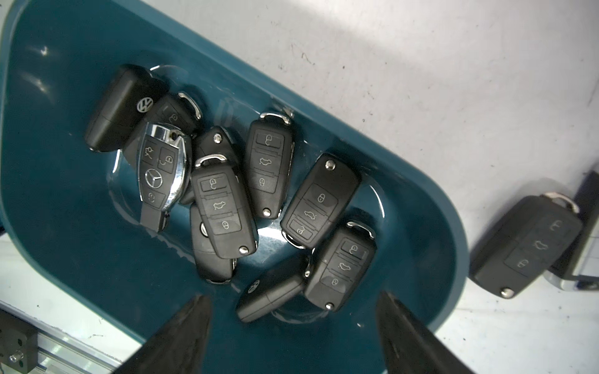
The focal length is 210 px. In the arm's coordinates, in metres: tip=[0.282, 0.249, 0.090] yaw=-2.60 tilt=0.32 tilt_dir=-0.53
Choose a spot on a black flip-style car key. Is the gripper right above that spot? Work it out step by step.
Black flip-style car key: pixel (269, 147)
Going straight down, the gripper lands at: (306, 250)
Error right in the image: about -0.026 m
Error up in the image: about 0.066 m
Image right, in the arm's axes = (cos(yaw), sin(yaw)) = (cos(-2.60), sin(-2.60)) = (-0.857, -0.516)
Image up, in the arm's axes = (-sin(yaw), cos(yaw)) = (0.516, -0.857)
Move = error right * image right + error up * image up = -0.026 * (-0.857, -0.516) + 0.066 * (0.516, -0.857) = (0.056, -0.043) m
Target = tip + move = (0.282, 0.249) + (0.056, -0.043) = (0.338, 0.206) m
Length of the move = sqrt(0.056^2 + (-0.043)^2) = 0.071 m
Lined up (within 0.02 m)? 0.071 >= 0.02, so no
